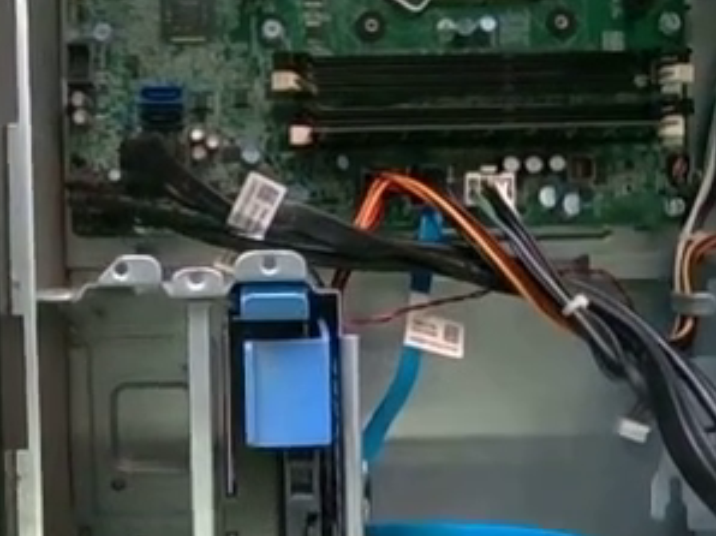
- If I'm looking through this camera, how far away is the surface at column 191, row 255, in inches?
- about 14.9 inches
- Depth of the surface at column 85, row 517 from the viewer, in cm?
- about 37.4 centimeters
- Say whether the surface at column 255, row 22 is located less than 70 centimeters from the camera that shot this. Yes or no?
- yes
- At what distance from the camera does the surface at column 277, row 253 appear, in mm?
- about 231 millimeters
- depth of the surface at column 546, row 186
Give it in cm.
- about 38.3 centimeters
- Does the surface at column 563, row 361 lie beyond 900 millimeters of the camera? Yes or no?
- no
